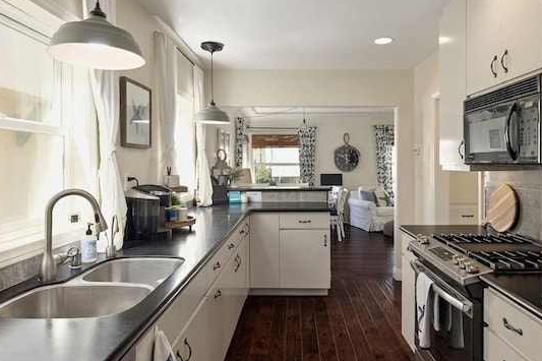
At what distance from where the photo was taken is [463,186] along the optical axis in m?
3.74

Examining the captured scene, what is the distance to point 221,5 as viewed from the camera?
8.45 ft

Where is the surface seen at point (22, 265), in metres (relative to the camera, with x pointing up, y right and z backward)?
(-0.34, -1.00, -1.53)

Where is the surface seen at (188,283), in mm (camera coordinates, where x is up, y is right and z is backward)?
(-414, -331, -1502)

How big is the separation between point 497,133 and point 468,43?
0.72m

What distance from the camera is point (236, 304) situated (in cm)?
287

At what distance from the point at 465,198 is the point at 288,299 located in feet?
6.92

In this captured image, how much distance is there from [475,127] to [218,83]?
3.00m

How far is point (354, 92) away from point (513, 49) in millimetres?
2533

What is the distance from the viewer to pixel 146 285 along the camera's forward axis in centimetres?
145

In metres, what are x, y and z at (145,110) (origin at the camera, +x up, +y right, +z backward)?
(0.51, -0.91, -2.74)

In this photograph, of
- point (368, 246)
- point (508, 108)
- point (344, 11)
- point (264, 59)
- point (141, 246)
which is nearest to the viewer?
point (508, 108)

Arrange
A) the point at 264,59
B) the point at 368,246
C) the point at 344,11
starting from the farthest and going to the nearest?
the point at 368,246, the point at 264,59, the point at 344,11

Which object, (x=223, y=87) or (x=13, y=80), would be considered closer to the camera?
(x=13, y=80)

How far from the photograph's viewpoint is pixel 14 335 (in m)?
1.01

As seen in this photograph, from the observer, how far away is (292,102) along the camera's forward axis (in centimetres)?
425

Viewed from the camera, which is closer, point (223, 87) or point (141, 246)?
point (141, 246)

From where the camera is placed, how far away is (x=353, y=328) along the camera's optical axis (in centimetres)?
299

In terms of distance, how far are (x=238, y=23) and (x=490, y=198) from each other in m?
2.27

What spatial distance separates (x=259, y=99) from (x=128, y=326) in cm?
352

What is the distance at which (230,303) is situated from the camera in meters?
2.60

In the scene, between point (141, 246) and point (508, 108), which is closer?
point (508, 108)

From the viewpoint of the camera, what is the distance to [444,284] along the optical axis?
5.63ft
